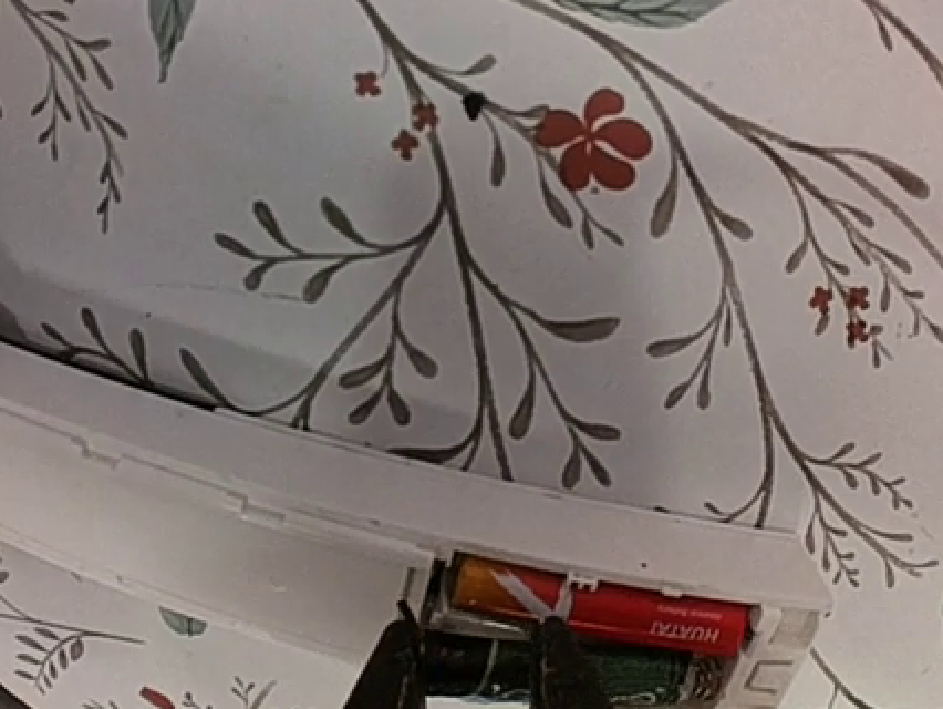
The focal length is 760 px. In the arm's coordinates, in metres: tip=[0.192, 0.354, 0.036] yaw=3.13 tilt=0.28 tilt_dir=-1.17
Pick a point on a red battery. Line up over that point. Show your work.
Red battery: pixel (620, 614)
Spot straight below the gripper: (491, 543)
Error right in the image ≈ 0.020 m
Error up in the image ≈ 0.001 m
Image right, in the arm's axes = (cos(yaw), sin(yaw)) = (cos(3.13), sin(3.13)) = (-1.000, 0.012)
Image up, in the arm's axes = (-sin(yaw), cos(yaw)) = (-0.012, -1.000)
Move = error right × image right + error up × image up = 0.020 × (-1.000, 0.012) + 0.001 × (-0.012, -1.000) = (-0.020, -0.001) m
New position = tip + move = (0.192, 0.354) + (-0.020, -0.001) = (0.172, 0.353) m
Distance to move = √((-0.020)² + (-0.001)²) = 0.02002 m
Already lined up (within 0.02 m)? 0.02002 ≥ 0.02, so no
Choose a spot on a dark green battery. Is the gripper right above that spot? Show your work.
Dark green battery: pixel (488, 670)
Spot straight below the gripper: (491, 543)
Error right in the image ≈ 0.003 m
Error up in the image ≈ 0.005 m (as if seen from straight overhead; perspective puts the point's pixel below the landing spot)
Image right, in the arm's axes = (cos(yaw), sin(yaw)) = (cos(3.13), sin(3.13)) = (-1.000, 0.012)
Image up, in the arm's axes = (-sin(yaw), cos(yaw)) = (-0.012, -1.000)
Move = error right × image right + error up × image up = 0.003 × (-1.000, 0.012) + 0.005 × (-0.012, -1.000) = (-0.003, -0.005) m
New position = tip + move = (0.192, 0.354) + (-0.003, -0.005) = (0.189, 0.349) m
Distance to move = √((-0.003)² + (-0.005)²) = 0.006 m
Lined up (within 0.02 m)? 0.006 < 0.02, so yes
